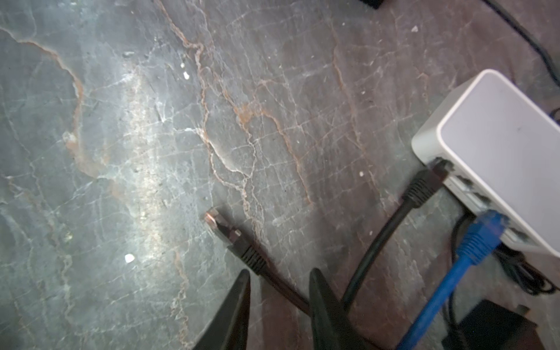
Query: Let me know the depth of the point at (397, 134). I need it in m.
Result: It's 0.143 m away.
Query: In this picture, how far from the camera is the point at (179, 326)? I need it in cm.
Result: Looks like 11.1 cm.
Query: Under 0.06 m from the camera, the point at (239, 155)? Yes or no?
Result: No
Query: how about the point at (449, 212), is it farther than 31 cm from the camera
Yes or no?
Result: No
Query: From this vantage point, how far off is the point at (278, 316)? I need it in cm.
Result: Around 12.1 cm.
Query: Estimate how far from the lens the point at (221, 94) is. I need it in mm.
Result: Depth: 121 mm.
